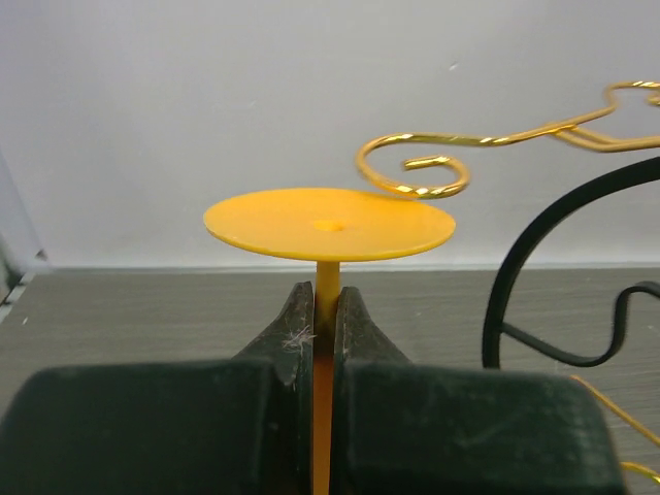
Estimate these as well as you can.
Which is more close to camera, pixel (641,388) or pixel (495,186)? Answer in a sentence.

Between pixel (641,388) and pixel (495,186), the one closer to the camera is pixel (641,388).

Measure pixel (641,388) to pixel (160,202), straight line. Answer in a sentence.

Measured in 3D, the distance from pixel (641,388) to pixel (160,202) is 525 millimeters.

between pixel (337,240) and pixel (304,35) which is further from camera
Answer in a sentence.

Out of pixel (337,240) and pixel (304,35), the one further from the camera is pixel (304,35).

